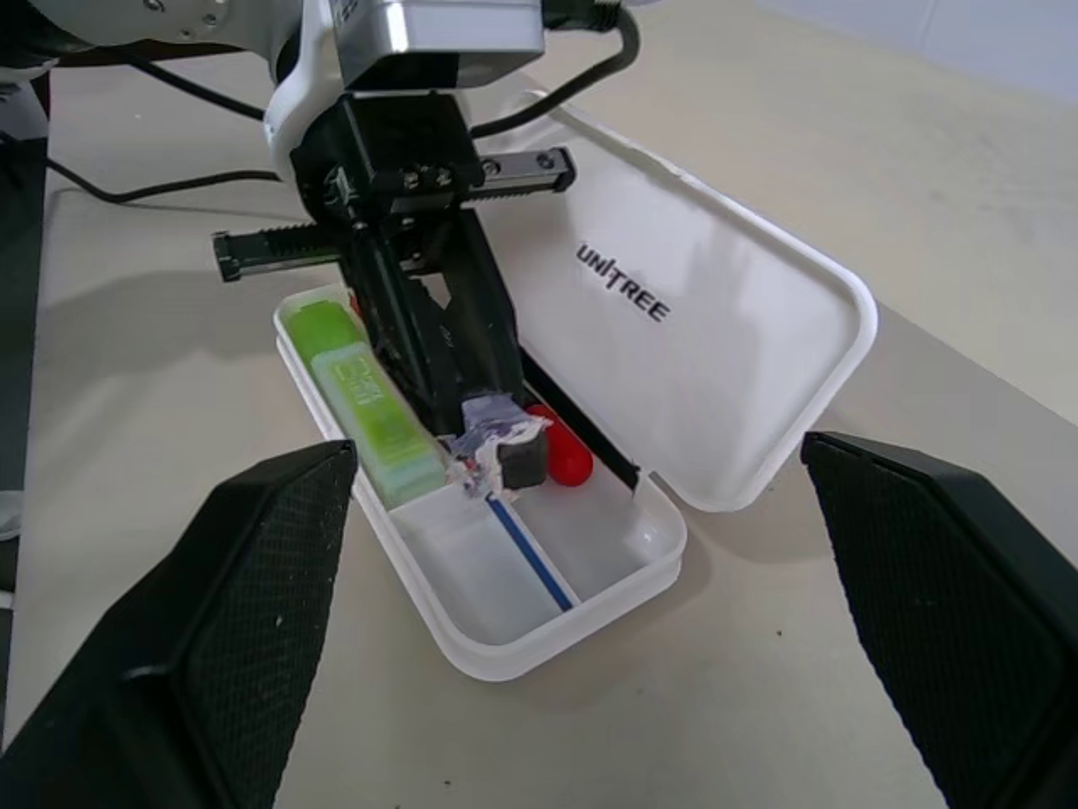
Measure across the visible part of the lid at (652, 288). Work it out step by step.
True span ≈ 9.1 cm
Edges: (571, 395), (724, 194)
Span in the image = √((724 - 571)² + (395 - 194)²) = 253 px
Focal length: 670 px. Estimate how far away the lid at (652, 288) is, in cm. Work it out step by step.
Depth = focal length · true span / span in the image = 670 · 9.1 / 253 = 24.1 cm
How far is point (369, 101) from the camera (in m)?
0.177
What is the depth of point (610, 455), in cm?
24.5
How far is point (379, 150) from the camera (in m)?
0.176
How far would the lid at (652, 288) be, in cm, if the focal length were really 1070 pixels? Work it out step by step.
Depth = focal length · true span / span in the image = 1070 · 9.1 / 253 = 38.5 cm
